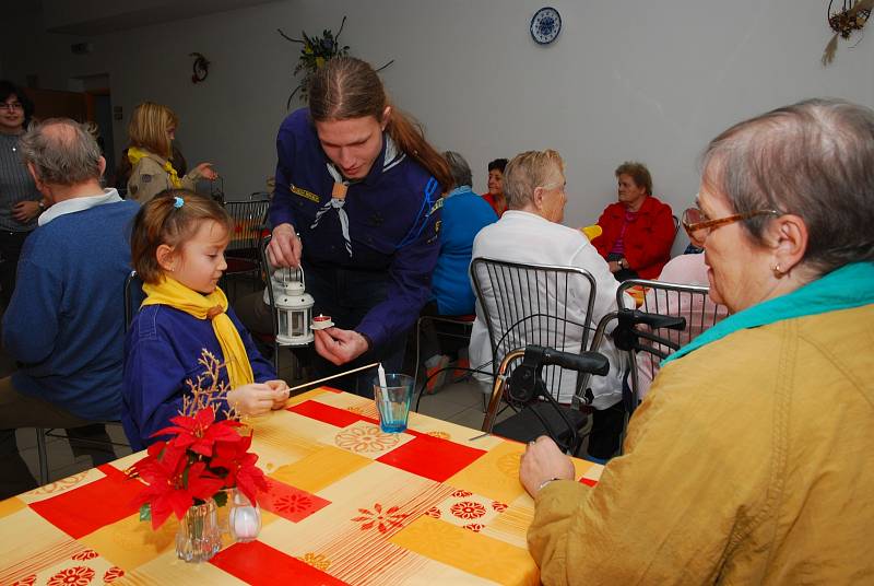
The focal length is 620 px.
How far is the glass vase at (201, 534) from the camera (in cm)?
91.8
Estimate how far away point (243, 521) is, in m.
0.97
